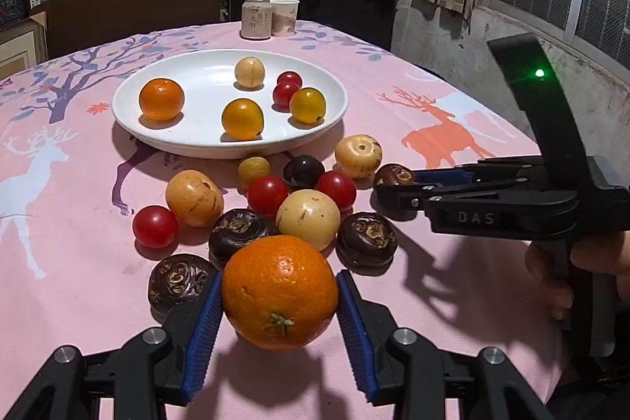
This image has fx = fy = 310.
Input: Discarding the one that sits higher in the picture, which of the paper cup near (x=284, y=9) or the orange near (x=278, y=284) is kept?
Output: the orange
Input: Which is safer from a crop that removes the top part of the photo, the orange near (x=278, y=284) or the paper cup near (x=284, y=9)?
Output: the orange
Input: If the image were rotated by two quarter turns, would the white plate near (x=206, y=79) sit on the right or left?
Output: right
